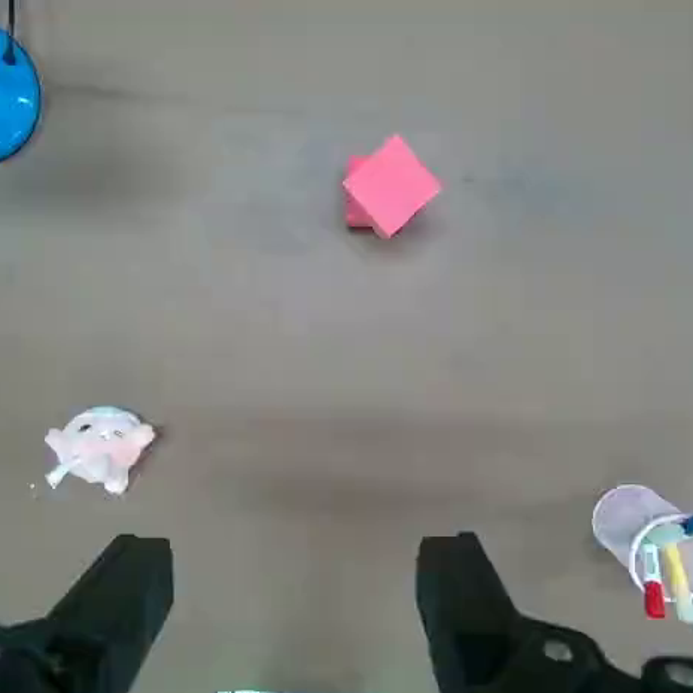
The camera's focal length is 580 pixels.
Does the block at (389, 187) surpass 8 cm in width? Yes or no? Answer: no
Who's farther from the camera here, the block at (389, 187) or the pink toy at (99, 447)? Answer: the pink toy
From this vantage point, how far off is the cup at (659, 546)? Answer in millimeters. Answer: approximately 537 mm
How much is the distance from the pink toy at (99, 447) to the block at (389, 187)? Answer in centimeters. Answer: approximately 37 cm
